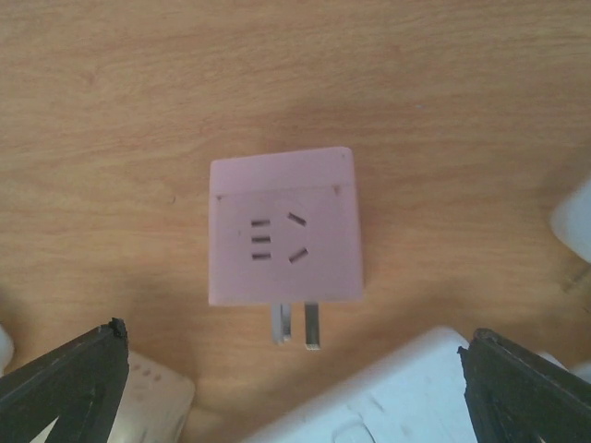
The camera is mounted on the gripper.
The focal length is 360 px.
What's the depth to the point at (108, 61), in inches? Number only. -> 9.6
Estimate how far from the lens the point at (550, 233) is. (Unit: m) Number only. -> 0.172
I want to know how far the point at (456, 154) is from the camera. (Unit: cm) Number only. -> 18.7
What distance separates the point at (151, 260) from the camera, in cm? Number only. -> 21.0
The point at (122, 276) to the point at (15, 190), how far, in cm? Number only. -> 10.3
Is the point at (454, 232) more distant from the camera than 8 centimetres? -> yes
